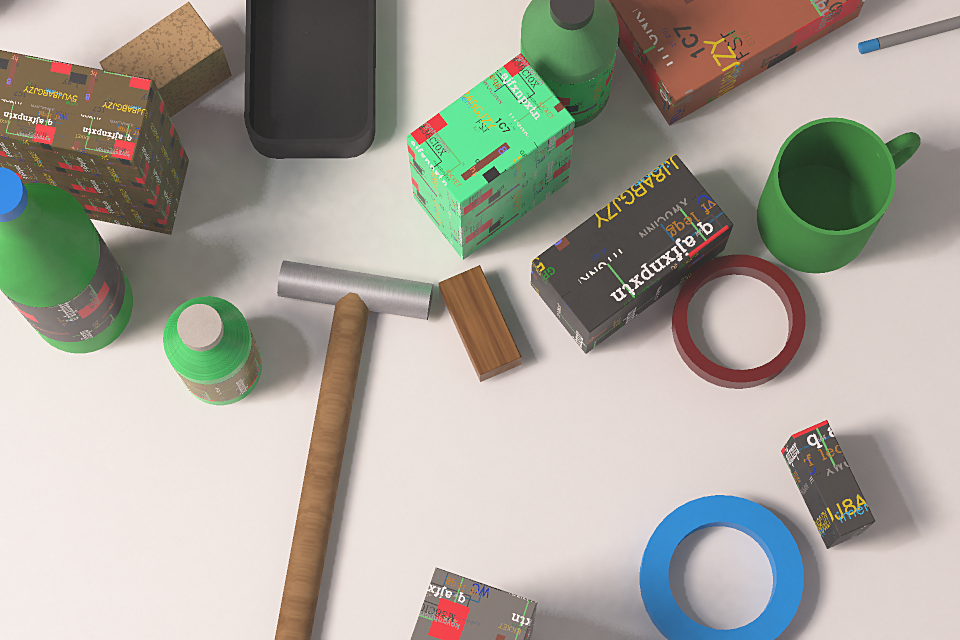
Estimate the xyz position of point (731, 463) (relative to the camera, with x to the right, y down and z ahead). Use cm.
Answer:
(18.1, 10.3, 173.1)

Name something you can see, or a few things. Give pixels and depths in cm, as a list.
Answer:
- bottle (59, 268): 155.9 cm

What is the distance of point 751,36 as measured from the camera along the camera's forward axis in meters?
1.740

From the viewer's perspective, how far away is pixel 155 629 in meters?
1.708

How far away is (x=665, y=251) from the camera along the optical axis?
1.691 m

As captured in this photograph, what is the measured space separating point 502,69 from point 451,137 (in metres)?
0.059

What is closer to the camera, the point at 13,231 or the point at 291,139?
the point at 13,231

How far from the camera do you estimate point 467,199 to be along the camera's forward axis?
1617 millimetres

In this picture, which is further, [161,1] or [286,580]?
[161,1]

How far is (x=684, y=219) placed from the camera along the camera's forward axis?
5.563 feet

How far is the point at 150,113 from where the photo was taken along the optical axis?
1.609m

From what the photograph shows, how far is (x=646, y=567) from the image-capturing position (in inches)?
66.59

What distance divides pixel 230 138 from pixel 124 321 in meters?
0.159

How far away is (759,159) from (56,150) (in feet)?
1.708

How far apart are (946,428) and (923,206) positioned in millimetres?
166

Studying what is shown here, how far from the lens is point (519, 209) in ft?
5.729

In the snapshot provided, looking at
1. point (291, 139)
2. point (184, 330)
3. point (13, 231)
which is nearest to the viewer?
point (13, 231)

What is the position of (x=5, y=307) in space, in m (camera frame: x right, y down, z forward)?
(-0.347, -0.009, 1.760)
